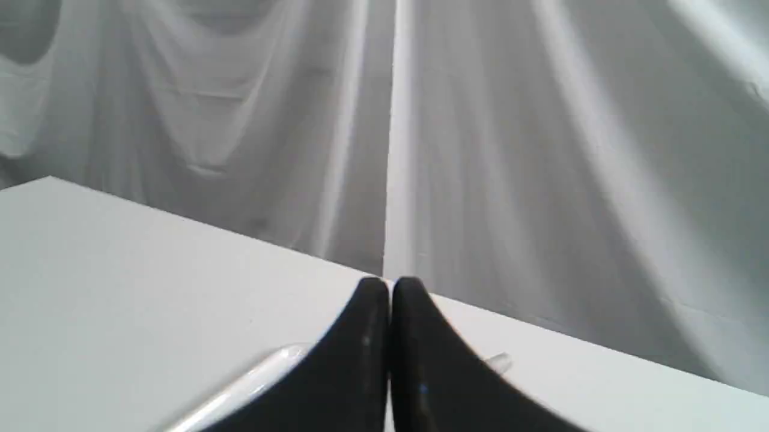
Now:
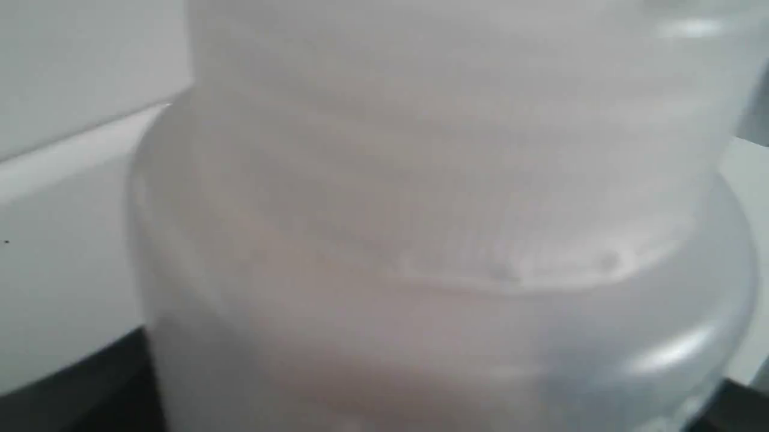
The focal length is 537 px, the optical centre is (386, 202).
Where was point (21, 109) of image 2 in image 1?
[132, 406]
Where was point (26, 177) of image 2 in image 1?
out of view
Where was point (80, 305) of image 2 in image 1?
out of view
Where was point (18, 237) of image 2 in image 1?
out of view
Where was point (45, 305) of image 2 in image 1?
out of view
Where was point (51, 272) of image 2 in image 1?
out of view
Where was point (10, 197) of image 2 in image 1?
out of view
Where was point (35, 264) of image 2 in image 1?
out of view
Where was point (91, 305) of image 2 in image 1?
out of view
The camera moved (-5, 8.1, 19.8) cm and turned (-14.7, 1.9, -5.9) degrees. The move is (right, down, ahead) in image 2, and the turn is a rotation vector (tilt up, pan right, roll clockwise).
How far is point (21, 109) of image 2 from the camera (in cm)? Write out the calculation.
Same point in image 1: (132, 406)
Lens distortion: small
With the camera's turn undone = (132, 406) rotated by (14.7, -1.9, 5.9) degrees = (112, 235)
Parallax in y = 235 − 109 = 126 px
Pixels from centre = 235 − 202 = 33 px
Depth = (focal length × move down − pixels from centre × move ahead) ÷ parallax = (537 × 8.1 − 33 × 19.8) ÷ 126 = (4349.7 − 653.4) ÷ 126 = 3696.3 ÷ 126 = 29.3 cm
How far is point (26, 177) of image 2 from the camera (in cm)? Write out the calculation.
Same point in image 1: out of view, so can't triangulate
Depth by eye ≈ 25.5 cm
